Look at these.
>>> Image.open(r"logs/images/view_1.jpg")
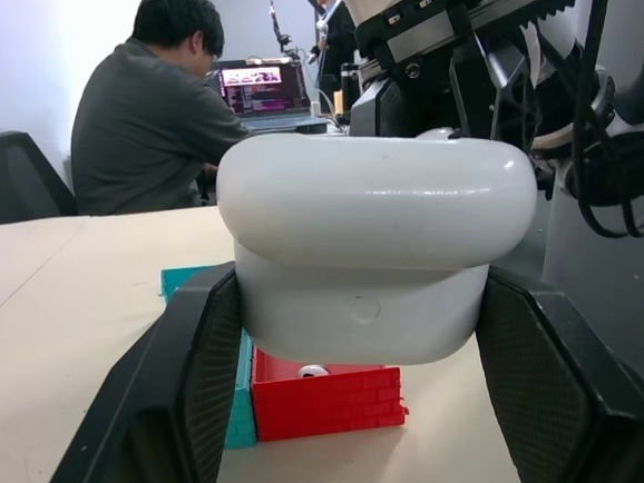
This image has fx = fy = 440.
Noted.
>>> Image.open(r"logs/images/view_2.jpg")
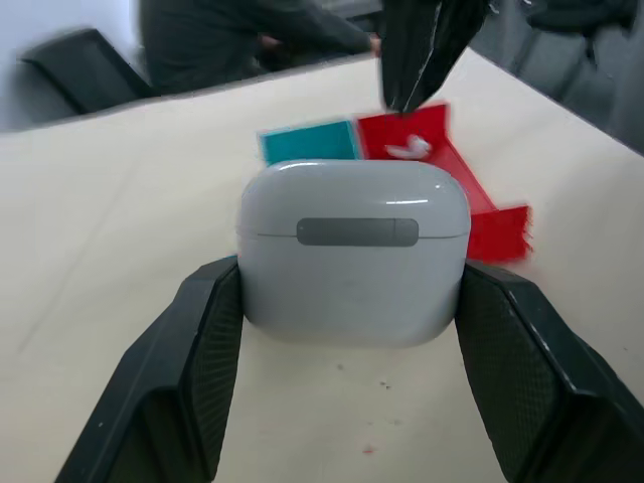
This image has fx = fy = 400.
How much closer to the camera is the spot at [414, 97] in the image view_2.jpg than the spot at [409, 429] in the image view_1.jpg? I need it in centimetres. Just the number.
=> 9
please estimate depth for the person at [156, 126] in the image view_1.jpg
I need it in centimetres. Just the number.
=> 91
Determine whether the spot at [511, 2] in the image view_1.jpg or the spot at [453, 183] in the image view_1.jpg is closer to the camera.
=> spot at [453, 183] in the image view_1.jpg
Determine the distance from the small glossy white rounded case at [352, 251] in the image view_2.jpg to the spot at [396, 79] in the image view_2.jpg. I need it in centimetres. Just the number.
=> 7
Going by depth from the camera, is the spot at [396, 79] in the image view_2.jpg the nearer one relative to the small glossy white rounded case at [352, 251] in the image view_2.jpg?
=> No
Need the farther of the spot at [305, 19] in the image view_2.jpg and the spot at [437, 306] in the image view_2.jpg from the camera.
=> spot at [305, 19] in the image view_2.jpg
